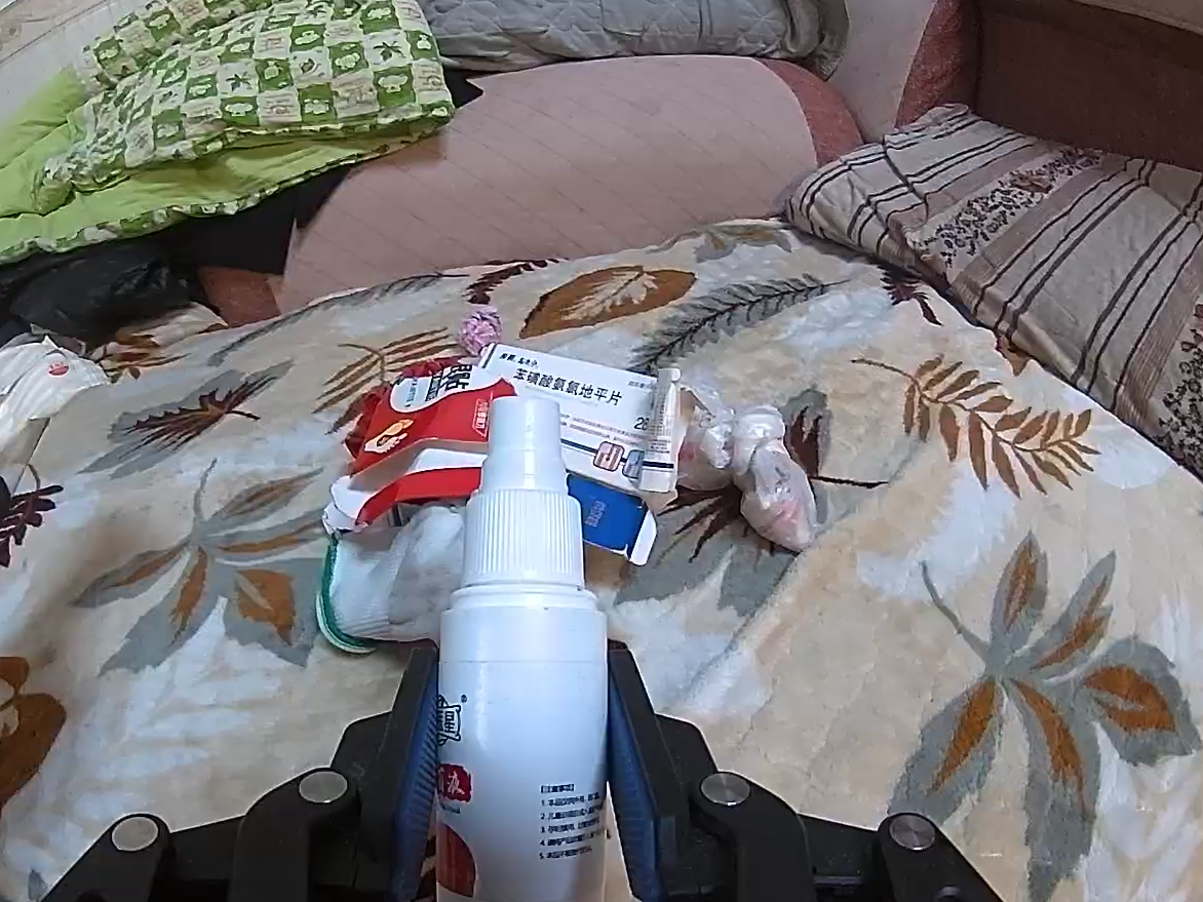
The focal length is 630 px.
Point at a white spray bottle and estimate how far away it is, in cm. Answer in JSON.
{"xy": [520, 699], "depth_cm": 9.6}
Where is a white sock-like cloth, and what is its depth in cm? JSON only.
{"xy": [402, 571], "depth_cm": 21.2}
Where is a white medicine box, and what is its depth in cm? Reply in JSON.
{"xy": [578, 412], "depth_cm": 27.5}
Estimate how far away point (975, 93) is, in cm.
51.2
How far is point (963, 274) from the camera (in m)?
0.39
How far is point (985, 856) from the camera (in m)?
0.13
